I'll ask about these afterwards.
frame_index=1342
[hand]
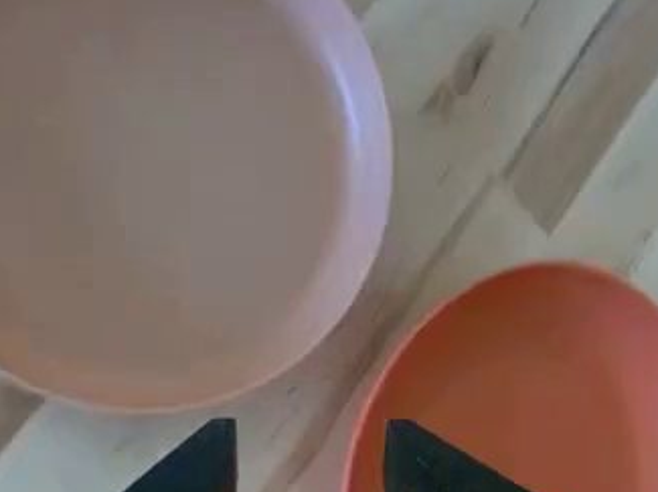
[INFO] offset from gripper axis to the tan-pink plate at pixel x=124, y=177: 6.0 cm left, 2.8 cm up
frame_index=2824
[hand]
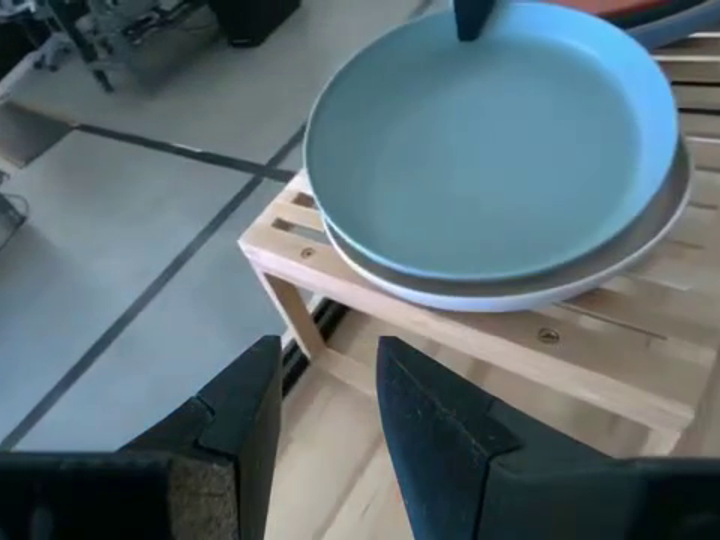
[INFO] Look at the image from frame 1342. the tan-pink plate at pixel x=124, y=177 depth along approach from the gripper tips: 14.9 cm
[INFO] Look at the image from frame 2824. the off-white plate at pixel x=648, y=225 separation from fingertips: 18.5 cm
